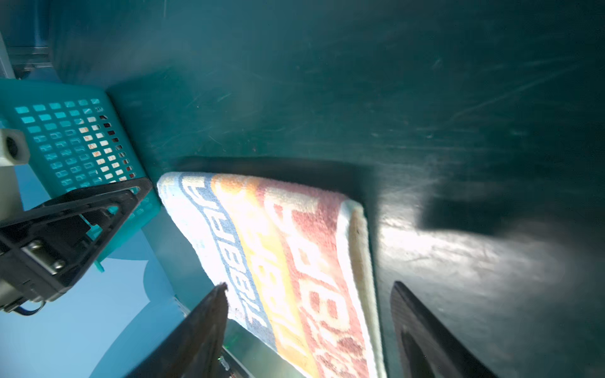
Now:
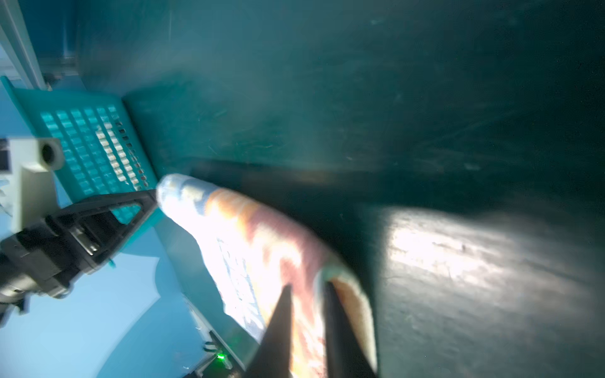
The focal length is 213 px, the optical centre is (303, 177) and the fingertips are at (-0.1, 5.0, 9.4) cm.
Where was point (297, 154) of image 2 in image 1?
[315, 134]
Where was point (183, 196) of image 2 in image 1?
[185, 187]
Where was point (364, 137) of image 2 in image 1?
[394, 109]
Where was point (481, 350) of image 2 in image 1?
[515, 327]
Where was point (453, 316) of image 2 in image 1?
[484, 296]
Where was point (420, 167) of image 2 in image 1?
[457, 137]
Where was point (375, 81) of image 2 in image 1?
[411, 46]
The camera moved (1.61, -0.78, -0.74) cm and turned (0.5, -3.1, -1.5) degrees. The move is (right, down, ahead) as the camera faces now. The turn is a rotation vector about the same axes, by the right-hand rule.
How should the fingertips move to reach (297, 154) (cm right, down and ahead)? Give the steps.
In image 1: (315, 134)
Lens distortion: small
Without the rotation = (315, 134) rotated by (-0.5, 3.1, 1.5) degrees = (328, 136)
Shift in x = 328 − 297 = 31 px
Pixels from centre = 328 − 303 = 25 px
Depth = (focal length × move right − pixels from centre × move ahead) ÷ shift = (213 × 1.61 − 25 × (-0.74)) ÷ 31 = (342.93 − (-18.5)) ÷ 31 = 361.43 ÷ 31 = 11.7 cm
Right of the camera = (x − centre x) × depth ÷ focal length = (297 − 303) × 11.7 ÷ 213 = -0.3 cm
Down from the camera = (y − centre y) × depth ÷ focal length = (154 − 177) × 11.7 ÷ 213 = -1.3 cm
Offset = (right, down, depth) − fingertips = (-0.3, -1.3, 11.7) − (-0.1, 5.0, 9.4) = (-0.2, -6.3, 2.3) cm
If I closed now, would that point be between the fingertips? no
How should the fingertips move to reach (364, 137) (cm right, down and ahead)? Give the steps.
In image 1: (394, 109)
Lens distortion: small
Without the rotation = (394, 109) rotated by (-0.5, 3.1, 1.5) degrees = (409, 112)
Shift in x = 409 − 364 = 45 px
Pixels from centre = 409 − 303 = 106 px
Depth = (focal length × move right − pixels from centre × move ahead) ÷ shift = (213 × 1.61 − 106 × (-0.74)) ÷ 45 = (342.93 − (-78.44)) ÷ 45 = 421.37 ÷ 45 = 9.4 cm
Right of the camera = (x − centre x) × depth ÷ focal length = (364 − 303) × 9.4 ÷ 213 = 2.7 cm
Down from the camera = (y − centre y) × depth ÷ focal length = (137 − 177) × 9.4 ÷ 213 = -1.8 cm
Offset = (right, down, depth) − fingertips = (2.7, -1.8, 9.4) − (-0.1, 5.0, 9.4) = (2.8, -6.8, 0.0) cm
If I closed now, would that point be between the fingertips? no
